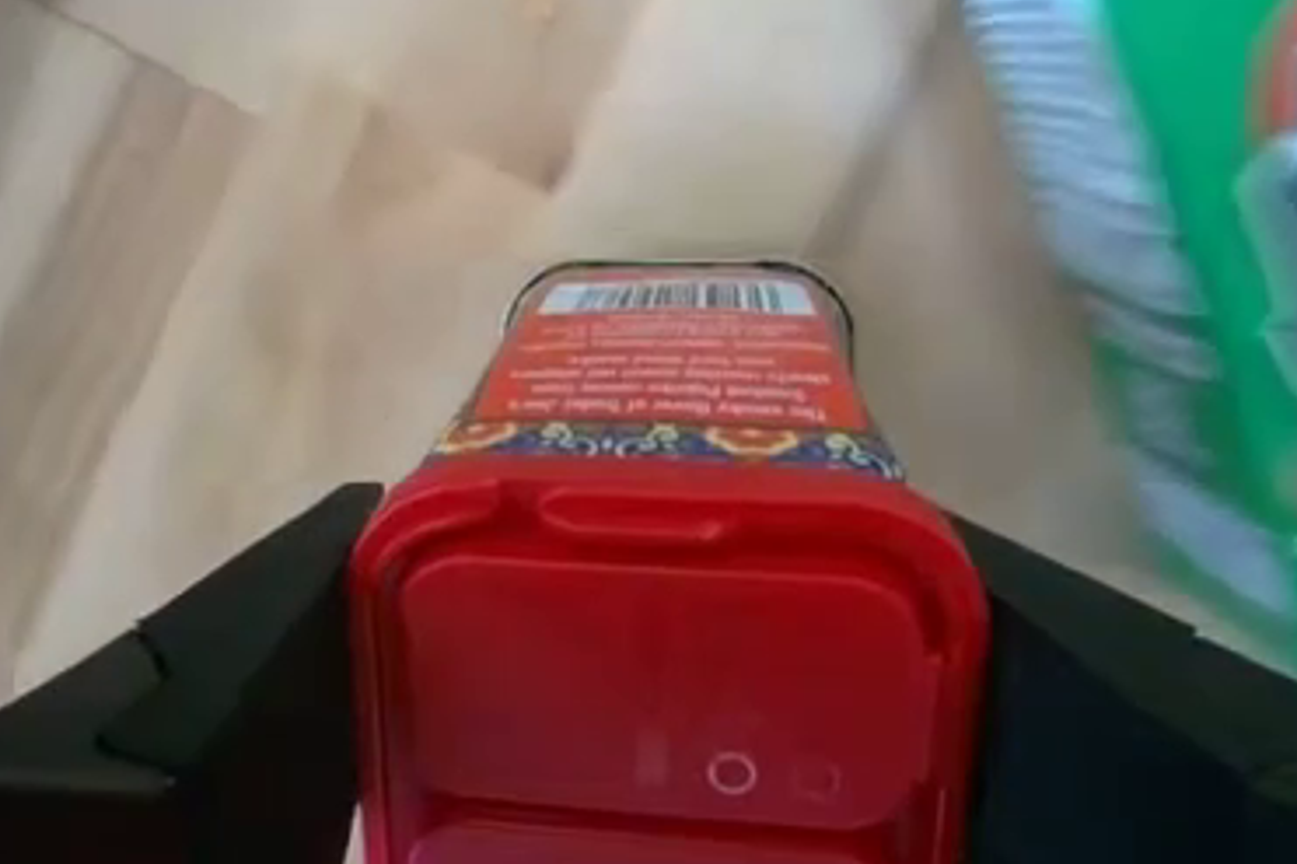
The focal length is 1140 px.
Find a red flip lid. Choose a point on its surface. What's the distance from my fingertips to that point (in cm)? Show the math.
Where the fingertips would meet: pixel (632, 537), depth ≈ 11.0 cm
Red flip lid: pixel (665, 571), depth ≈ 7.8 cm
Ahead = object depth − fingertip depth = 7.8 − 11.0 = -3.2 cm
Right of the fingertips ≈ -0.1 cm
Down from the fingertips ≈ -0.3 cm
Total distance = √(ahead² + right² + down²) = √((-3.2)² + (-0.1)² + (-0.3)²) = 3.2 cm
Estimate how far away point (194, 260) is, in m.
0.169
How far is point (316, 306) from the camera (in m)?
0.171
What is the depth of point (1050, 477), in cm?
17.8
